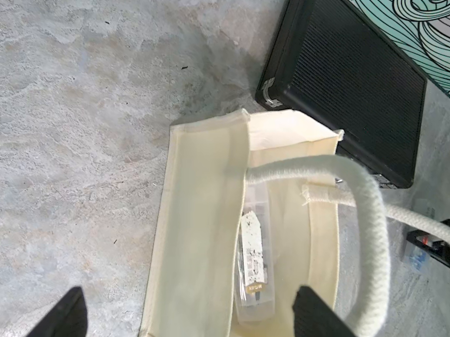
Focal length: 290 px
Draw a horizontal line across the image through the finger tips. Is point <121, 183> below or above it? Above.
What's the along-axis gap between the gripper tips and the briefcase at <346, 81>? About 0.372 m.
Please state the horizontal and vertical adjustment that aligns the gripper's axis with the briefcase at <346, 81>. 0.242 m to the right, then 0.052 m down.
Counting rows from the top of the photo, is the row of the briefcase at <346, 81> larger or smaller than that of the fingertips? Smaller.
